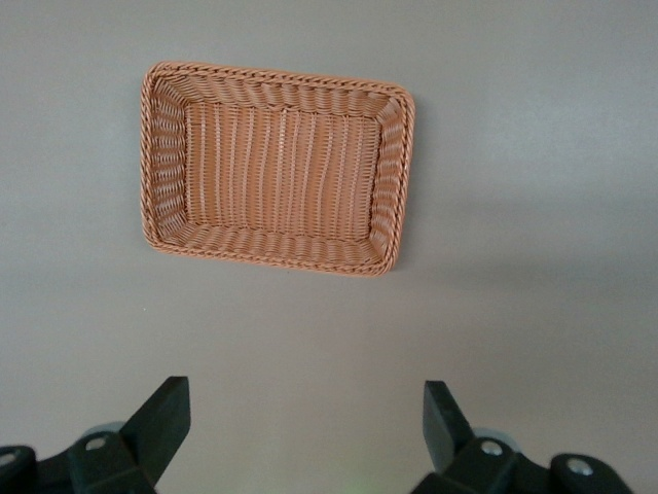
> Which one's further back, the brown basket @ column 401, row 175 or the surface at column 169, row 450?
brown basket @ column 401, row 175
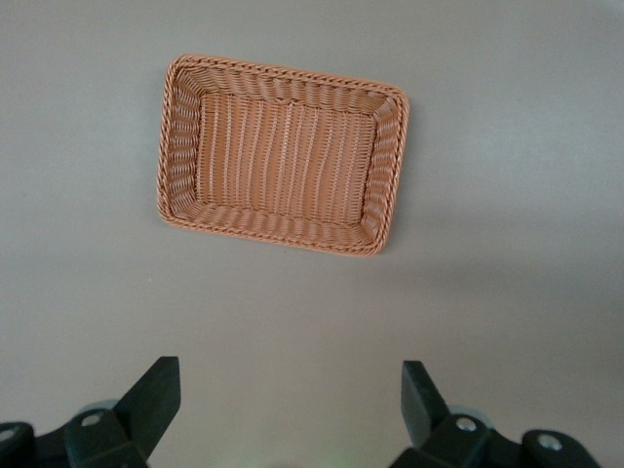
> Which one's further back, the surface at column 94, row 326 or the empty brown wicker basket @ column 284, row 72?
surface at column 94, row 326
